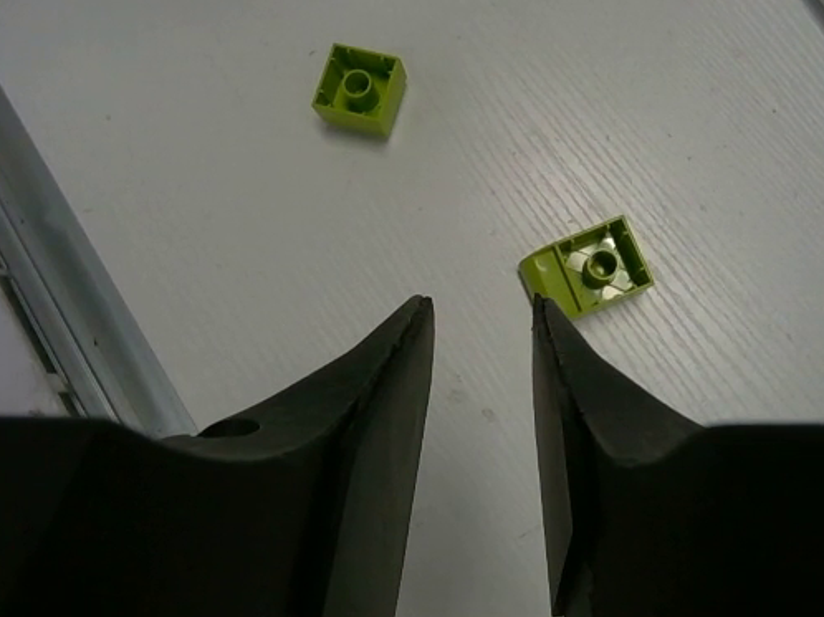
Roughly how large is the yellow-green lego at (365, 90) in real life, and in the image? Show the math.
Real size ≈ 3.5 cm
Edge pixels: (322, 79), (400, 100)
Size in pixels = √((400 − 322)² + (100 − 79)²) = 81 px
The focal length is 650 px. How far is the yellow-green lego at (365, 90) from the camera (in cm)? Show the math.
Distance = focal length × real size / size in pixels = 650 × 3.5 / 81 = 28.1 cm
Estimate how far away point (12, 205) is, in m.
0.300
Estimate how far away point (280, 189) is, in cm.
29.8
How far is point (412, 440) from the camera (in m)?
0.124
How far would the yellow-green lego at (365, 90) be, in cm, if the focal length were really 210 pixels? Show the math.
Distance = focal length × real size / size in pixels = 210 × 3.5 / 81 = 9.1 cm
